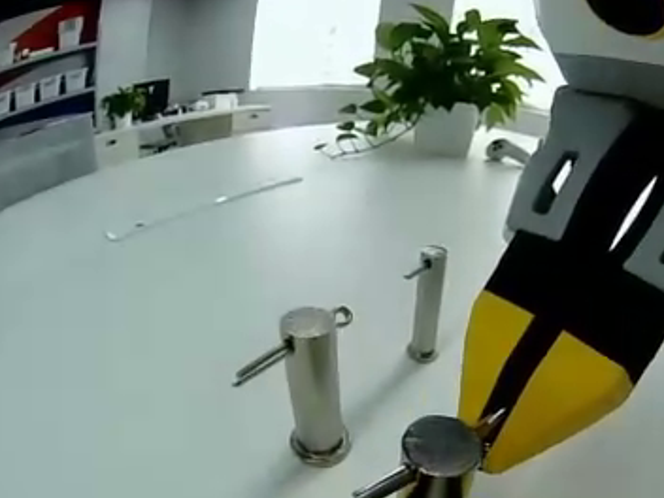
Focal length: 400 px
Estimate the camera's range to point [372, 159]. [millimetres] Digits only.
762

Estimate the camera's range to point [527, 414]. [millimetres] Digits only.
85

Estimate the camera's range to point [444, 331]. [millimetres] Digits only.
236

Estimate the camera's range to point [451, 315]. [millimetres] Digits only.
252

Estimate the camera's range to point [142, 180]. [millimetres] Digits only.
688

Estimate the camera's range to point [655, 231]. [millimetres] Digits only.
78

